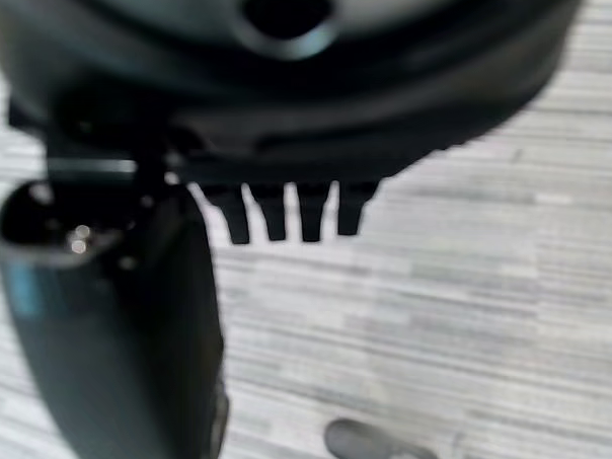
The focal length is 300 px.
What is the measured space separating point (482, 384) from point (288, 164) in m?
0.588

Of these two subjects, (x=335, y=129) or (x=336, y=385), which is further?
(x=336, y=385)

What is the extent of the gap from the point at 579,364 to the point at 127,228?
26.22 inches

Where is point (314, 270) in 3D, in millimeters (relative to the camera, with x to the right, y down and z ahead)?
(18, 85, 633)

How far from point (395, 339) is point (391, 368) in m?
0.050

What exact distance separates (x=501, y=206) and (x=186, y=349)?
64.8 centimetres

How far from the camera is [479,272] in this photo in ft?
1.826

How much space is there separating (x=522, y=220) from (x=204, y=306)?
0.645 metres

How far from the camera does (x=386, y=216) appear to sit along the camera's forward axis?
2.068ft

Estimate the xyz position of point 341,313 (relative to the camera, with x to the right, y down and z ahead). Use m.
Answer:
(0.070, 0.165, 0.591)

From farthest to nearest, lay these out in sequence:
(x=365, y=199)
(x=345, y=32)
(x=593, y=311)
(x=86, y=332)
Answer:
(x=593, y=311), (x=365, y=199), (x=86, y=332), (x=345, y=32)

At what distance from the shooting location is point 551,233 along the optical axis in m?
0.553

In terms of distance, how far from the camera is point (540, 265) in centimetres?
53.9

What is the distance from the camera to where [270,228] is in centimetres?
14.1

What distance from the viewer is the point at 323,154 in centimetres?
7.2

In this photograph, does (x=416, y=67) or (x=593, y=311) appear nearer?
(x=416, y=67)

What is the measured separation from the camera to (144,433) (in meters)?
0.097

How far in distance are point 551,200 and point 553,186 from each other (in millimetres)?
28

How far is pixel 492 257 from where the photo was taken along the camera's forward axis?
560 mm

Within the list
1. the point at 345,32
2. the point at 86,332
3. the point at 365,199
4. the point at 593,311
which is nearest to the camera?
the point at 345,32

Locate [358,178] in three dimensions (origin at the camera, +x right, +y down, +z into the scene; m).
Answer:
(0.014, -0.013, 0.080)

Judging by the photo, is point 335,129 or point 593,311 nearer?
point 335,129

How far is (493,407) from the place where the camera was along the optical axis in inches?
19.20
